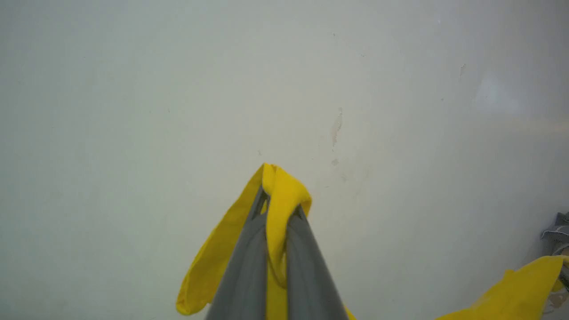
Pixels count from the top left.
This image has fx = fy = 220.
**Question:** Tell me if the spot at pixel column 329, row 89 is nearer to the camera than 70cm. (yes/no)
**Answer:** Yes.

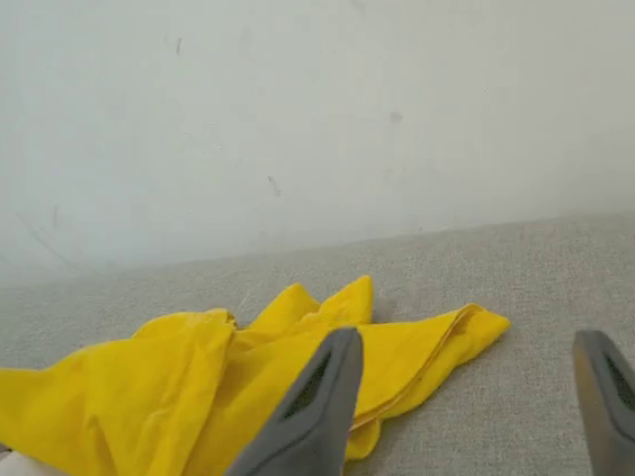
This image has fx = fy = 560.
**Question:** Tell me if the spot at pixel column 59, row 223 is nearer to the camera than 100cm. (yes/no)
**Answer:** Yes.

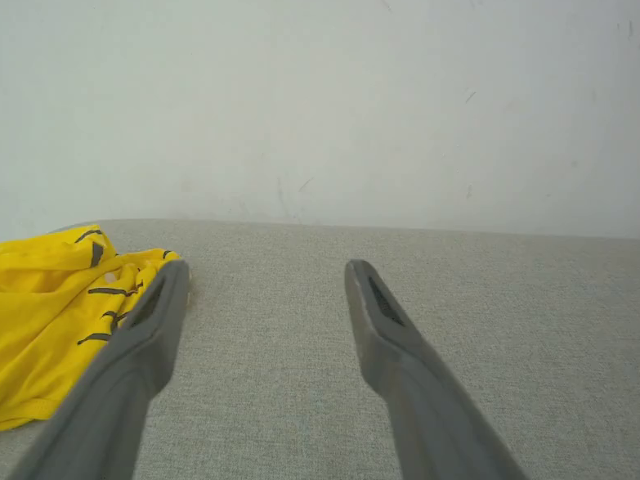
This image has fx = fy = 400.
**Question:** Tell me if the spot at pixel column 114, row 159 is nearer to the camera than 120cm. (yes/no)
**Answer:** Yes.

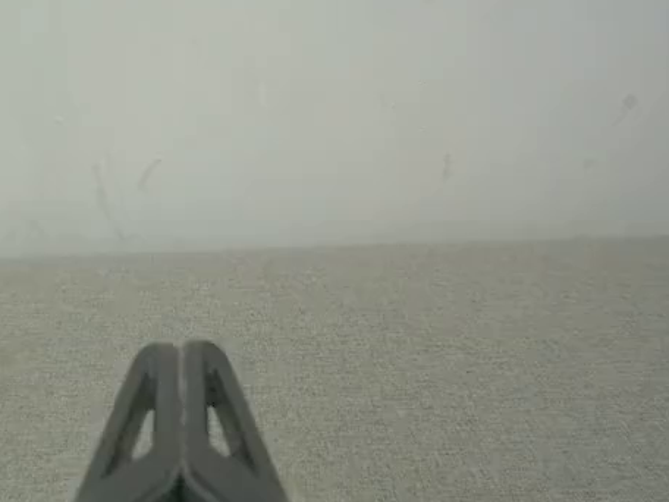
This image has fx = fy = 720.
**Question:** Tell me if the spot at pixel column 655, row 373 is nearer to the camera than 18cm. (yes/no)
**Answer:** No.

